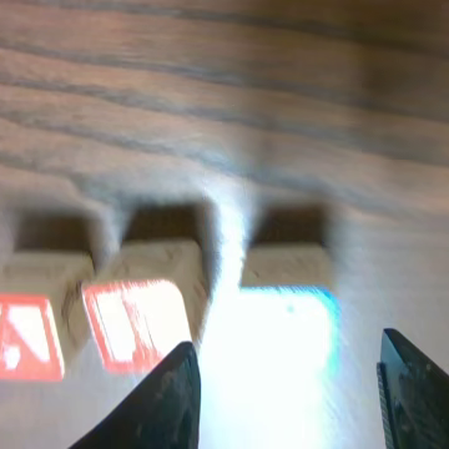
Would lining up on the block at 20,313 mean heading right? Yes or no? No.
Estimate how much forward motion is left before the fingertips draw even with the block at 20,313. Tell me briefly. Around 2.6 centimetres to go.
